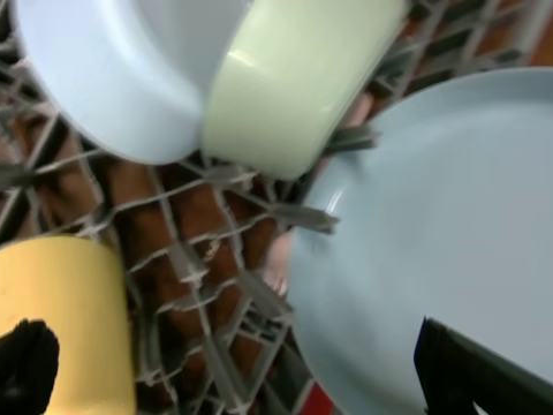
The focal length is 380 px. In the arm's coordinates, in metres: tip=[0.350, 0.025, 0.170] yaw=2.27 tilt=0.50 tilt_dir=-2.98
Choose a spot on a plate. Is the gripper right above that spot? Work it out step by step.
Plate: pixel (455, 231)
Spot straight below the gripper: (185, 271)
Gap right in the image ≈ 0.141 m
Gap up in the image ≈ 0.020 m
Image right, in the arm's axes = (cos(yaw), sin(yaw)) = (cos(2.27), sin(2.27)) = (-0.644, 0.765)
Image up, in the arm's axes = (-sin(yaw), cos(yaw)) = (-0.765, -0.644)
Move = gap right · image right + gap up · image up = 0.141 · (-0.644, 0.765) + 0.020 · (-0.765, -0.644) = (-0.106, 0.095) m
Target = tip + move = (0.350, 0.025) + (-0.106, 0.095) = (0.244, 0.120) m
Distance to move = √((-0.106)² + 0.095²) = 0.142 m
Lined up (within 0.02 m)? 0.142 ≥ 0.02, so no
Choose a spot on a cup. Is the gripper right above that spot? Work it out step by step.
Cup: pixel (52, 311)
Spot straight below the gripper: (185, 271)
Gap right in the image ≈ -0.058 m
Gap up in the image ≈ -0.014 m
Image right, in the arm's axes = (cos(yaw), sin(yaw)) = (cos(2.27), sin(2.27)) = (-0.644, 0.765)
Image up, in the arm's axes = (-sin(yaw), cos(yaw)) = (-0.765, -0.644)
Move = gap right · image right + gap up · image up = -0.058 · (-0.644, 0.765) + (-0.014) · (-0.765, -0.644) = (0.048, -0.035) m
Target = tip + move = (0.350, 0.025) + (0.048, -0.035) = (0.398, -0.010) m
Distance to move = √(0.048² + (-0.035)²) = 0.059 m
Lined up (within 0.02 m)? 0.059 ≥ 0.02, so no
